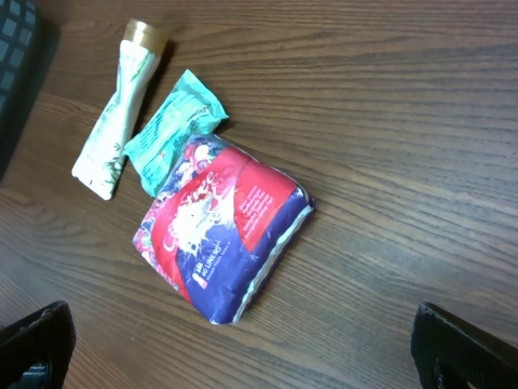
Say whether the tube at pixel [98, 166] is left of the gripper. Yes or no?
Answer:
yes
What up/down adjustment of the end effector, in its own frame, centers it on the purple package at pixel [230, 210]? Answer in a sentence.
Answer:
For the arm to point straight at the purple package at pixel [230, 210], its up/down shift in the gripper's own frame is 6 centimeters down.
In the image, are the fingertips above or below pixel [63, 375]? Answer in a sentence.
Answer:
The fingertips appear above pixel [63, 375] in the image.
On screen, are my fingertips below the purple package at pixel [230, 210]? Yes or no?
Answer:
Yes.
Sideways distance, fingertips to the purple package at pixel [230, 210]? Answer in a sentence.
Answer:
With respect to the gripper tips, the lateral displacement of the purple package at pixel [230, 210] is 1 centimeter left.
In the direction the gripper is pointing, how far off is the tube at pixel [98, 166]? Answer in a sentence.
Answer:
The fingertips would draw even with the tube at pixel [98, 166] after a forward move of 33 centimeters.
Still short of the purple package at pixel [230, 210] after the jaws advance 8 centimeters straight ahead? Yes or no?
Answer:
yes
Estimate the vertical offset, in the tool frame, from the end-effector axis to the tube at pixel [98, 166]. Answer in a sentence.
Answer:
The up/down offset of the tube at pixel [98, 166] from the tool axis, in the end effector's frame, is 8 centimeters down.
